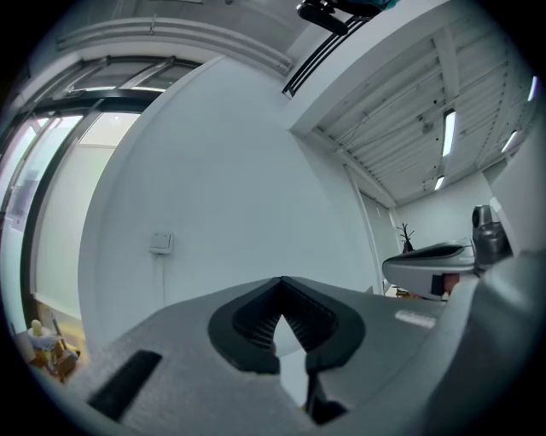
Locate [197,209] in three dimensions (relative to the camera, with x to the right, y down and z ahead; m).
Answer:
(-0.347, -0.027, 0.514)

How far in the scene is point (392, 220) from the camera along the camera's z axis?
3742 millimetres

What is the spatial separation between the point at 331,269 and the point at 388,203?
14.548ft

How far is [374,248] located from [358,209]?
1.804 ft

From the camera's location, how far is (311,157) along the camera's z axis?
124.3 cm

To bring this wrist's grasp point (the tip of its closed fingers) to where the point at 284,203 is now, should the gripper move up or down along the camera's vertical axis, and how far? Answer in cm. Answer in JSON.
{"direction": "up", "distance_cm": 13.5}

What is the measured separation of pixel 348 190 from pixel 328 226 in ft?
2.829

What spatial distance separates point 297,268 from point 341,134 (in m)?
1.814

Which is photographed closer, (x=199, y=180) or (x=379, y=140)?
(x=199, y=180)

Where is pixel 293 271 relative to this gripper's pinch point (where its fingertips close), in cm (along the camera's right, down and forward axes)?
(8.6, 24.9, 55.6)

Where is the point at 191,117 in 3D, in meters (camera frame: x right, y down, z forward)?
(-0.561, -0.654, 0.631)

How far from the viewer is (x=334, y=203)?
1.174m

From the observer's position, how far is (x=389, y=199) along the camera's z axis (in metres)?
3.336

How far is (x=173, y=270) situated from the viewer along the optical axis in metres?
0.389

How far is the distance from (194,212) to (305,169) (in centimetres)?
93.2

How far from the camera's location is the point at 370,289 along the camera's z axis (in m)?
1.084

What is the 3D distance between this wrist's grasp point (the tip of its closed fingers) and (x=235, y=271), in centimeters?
48.2

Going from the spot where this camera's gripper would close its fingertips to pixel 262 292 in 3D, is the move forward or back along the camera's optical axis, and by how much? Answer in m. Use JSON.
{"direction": "back", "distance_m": 0.025}

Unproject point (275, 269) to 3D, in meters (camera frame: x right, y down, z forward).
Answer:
(-0.008, 0.267, 0.612)

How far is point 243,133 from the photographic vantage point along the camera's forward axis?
0.826m

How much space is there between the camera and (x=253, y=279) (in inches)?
21.22

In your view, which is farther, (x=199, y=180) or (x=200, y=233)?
(x=199, y=180)

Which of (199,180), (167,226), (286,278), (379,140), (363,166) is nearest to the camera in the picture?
(286,278)

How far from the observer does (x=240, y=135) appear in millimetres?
798

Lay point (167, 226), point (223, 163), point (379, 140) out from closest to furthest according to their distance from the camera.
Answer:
point (167, 226)
point (223, 163)
point (379, 140)

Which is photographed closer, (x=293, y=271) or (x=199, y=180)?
(x=199, y=180)

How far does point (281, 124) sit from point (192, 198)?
1168mm
